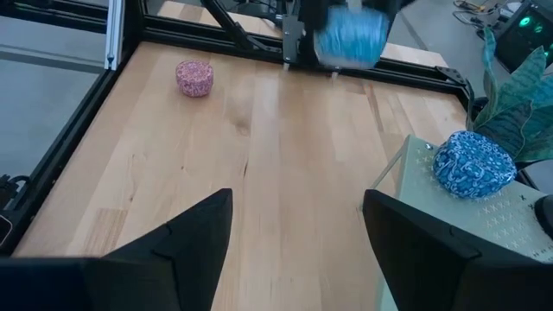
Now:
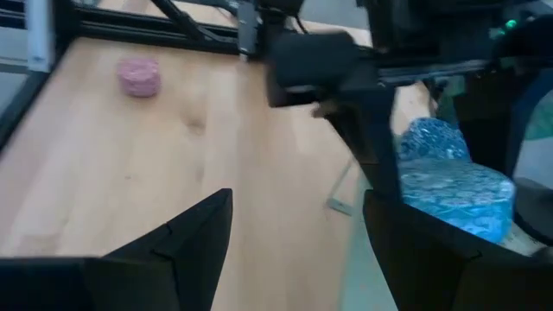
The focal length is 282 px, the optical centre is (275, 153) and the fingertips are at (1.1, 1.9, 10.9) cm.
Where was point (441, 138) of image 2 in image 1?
[480, 151]
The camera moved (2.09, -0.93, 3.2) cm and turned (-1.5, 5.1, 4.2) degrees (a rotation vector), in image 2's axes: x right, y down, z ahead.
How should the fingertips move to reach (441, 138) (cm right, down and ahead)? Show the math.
Same point in image 1: (480, 151)
Lens distortion: small
Corrected for the turn = (480, 151) rotated by (1.5, -5.1, -4.2) degrees = (443, 131)
Shift in y = 131 - 138 = -7 px, too small to triangulate
Estimated depth ≈ 23.8 cm
Right of the camera ≈ 14.2 cm
Down from the camera ≈ -1.3 cm
Offset = (right, down, depth) - fingertips = (14.2, -1.3, 23.8) - (1.1, 1.9, 10.9) = (13.1, -3.2, 12.9) cm
Between the fingers? no
